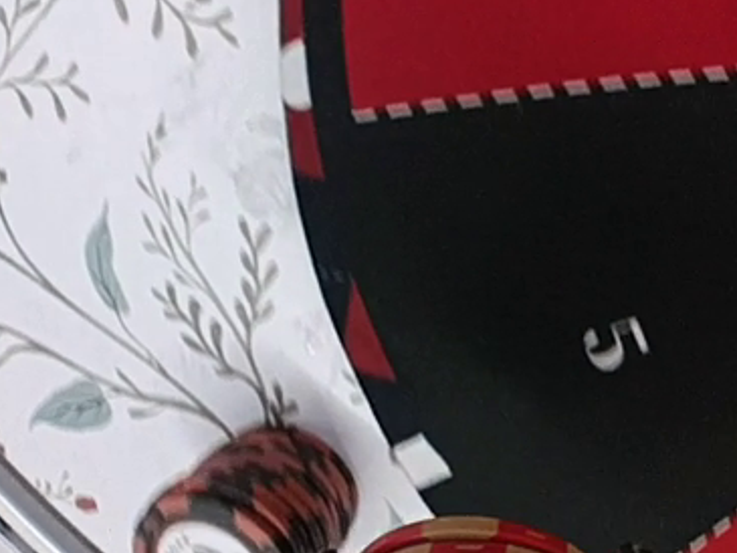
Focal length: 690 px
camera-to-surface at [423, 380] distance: 6.2 in
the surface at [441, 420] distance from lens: 6.2 in
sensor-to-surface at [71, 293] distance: 6.9 in
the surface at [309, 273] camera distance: 6.2 in
